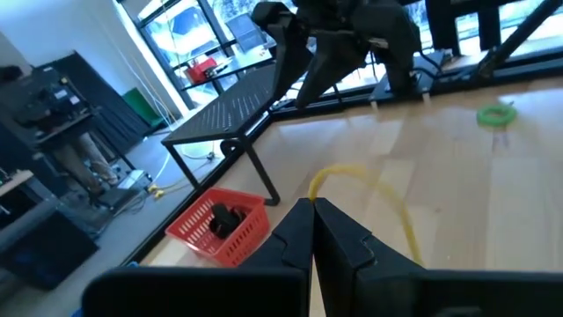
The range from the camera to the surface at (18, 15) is 335.5 centimetres.
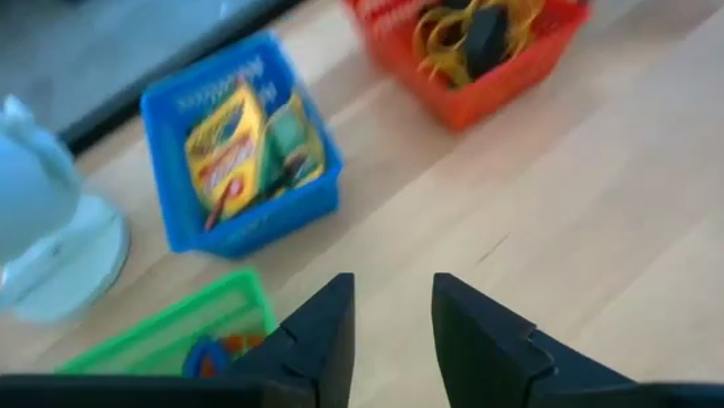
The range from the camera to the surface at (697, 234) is 24.9 centimetres.
